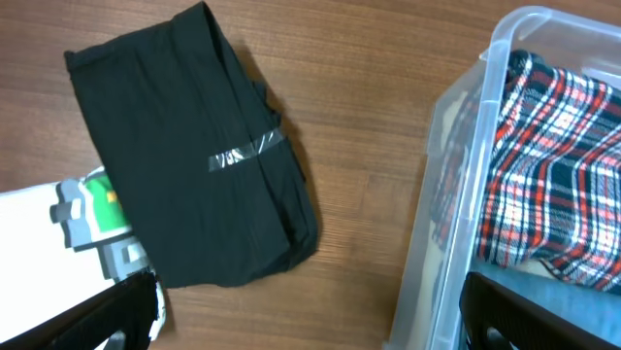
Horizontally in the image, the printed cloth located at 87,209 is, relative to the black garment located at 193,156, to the left.
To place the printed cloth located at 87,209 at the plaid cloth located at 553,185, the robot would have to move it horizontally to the right in the image.
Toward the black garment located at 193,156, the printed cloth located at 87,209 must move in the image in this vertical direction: up.
